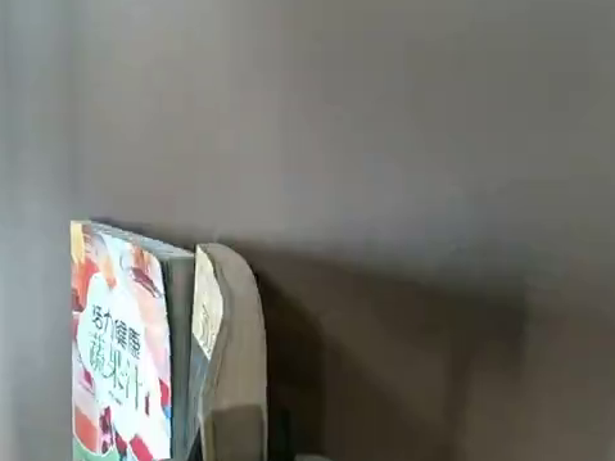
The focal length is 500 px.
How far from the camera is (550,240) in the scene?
0.14 m

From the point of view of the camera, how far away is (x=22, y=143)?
51.9 cm

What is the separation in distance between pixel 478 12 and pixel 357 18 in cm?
4.9

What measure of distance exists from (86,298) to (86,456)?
0.14 m

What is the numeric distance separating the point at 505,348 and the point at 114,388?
0.27 metres

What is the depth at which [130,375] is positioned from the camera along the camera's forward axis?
0.31 meters

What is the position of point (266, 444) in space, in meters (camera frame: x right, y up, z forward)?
(-0.010, -0.052, 0.118)

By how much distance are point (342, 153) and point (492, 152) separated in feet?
0.20

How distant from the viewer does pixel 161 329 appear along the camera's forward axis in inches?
10.77

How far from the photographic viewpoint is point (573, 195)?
0.462ft

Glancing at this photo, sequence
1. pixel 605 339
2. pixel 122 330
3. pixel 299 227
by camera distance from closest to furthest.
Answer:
1. pixel 605 339
2. pixel 299 227
3. pixel 122 330

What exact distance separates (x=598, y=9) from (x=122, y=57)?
0.29 metres

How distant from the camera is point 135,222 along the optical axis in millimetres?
333

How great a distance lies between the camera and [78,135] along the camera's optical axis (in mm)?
398

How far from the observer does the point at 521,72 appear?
15.0 cm

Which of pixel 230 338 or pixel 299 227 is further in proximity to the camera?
pixel 299 227

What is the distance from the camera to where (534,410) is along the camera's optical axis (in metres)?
0.15

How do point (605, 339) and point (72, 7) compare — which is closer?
point (605, 339)

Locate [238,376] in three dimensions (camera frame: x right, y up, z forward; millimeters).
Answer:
(-18, -38, 125)

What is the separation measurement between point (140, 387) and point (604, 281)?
0.26 m

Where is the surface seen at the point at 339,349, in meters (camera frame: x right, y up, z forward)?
(0.013, -0.048, 0.199)

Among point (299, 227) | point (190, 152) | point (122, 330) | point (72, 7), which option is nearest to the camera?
point (299, 227)
